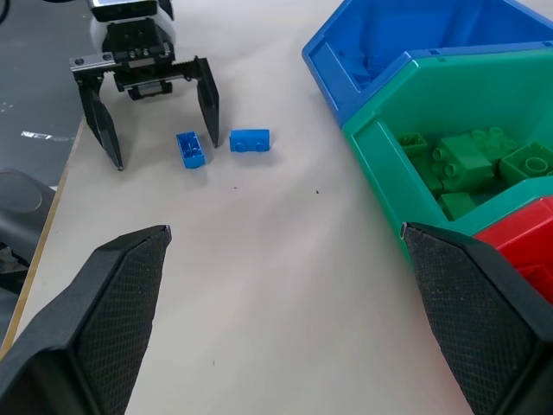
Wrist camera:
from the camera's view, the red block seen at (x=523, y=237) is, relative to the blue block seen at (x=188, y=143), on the right.
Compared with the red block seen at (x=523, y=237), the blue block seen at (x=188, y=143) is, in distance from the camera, farther.
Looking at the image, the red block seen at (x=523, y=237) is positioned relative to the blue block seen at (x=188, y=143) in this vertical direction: down.
